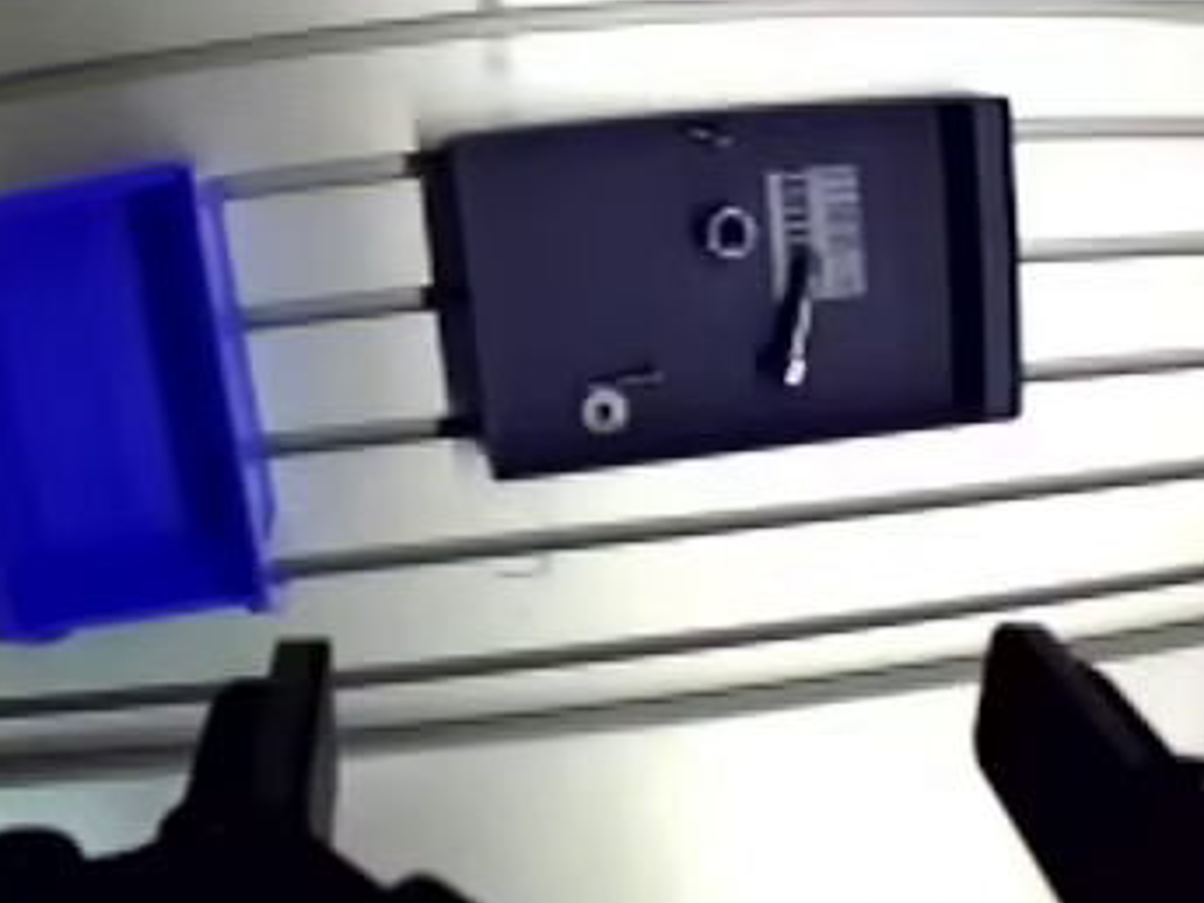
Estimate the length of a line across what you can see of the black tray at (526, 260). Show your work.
Actual size ~ 13.0 cm
Opposite edges: (712, 112), (745, 450)
Size in pixels = sqrt((745 - 712)**2 + (450 - 112)**2) = 340 px
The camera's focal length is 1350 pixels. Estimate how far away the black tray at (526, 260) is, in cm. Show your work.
Depth = focal length * actual size / size in pixels = 1350 * 13.0 / 340 = 51.6 cm
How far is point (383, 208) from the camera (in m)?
0.488
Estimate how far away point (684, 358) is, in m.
0.500
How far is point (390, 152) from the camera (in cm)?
48.0
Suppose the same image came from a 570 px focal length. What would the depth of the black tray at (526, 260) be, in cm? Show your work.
Depth = focal length * actual size / size in pixels = 570 * 13.0 / 340 = 21.8 cm
